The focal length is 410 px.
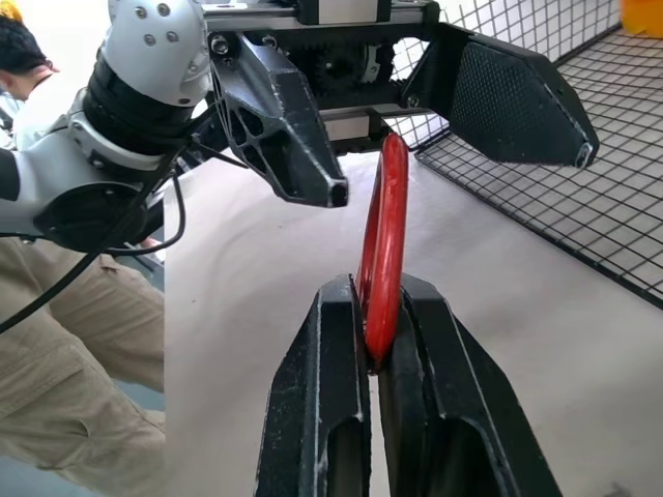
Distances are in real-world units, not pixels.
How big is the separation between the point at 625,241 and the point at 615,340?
0.058 m

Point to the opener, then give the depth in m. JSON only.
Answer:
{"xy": [383, 238], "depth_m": 0.066}

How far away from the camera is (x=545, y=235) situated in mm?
226

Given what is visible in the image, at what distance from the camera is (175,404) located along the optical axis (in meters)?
0.263

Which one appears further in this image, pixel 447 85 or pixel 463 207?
pixel 463 207

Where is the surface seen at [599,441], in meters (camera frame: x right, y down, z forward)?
(0.099, 0.071, 0.148)

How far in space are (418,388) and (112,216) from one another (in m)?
0.254

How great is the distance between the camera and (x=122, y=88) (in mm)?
211

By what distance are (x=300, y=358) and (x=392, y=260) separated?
22 millimetres

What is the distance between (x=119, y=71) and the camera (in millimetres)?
203

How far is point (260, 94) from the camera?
0.097m

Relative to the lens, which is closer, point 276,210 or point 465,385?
point 465,385

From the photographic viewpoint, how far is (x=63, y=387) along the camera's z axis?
2.284 ft

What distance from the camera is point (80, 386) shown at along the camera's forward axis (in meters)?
0.720

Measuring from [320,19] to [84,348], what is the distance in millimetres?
812

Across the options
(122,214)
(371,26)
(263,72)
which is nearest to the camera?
(263,72)

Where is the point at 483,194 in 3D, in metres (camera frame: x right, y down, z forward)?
(0.105, -0.036, 0.275)

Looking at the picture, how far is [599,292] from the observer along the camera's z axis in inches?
7.50
